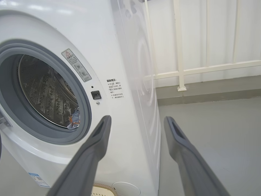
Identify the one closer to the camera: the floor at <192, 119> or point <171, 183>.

Point <171, 183>.

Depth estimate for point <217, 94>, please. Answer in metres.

0.951 m.

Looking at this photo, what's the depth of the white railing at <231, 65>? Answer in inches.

36.1 in.

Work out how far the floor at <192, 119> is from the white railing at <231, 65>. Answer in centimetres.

50.5 cm.

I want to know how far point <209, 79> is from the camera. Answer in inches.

42.9 in.

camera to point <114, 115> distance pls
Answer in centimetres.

32.0 cm.

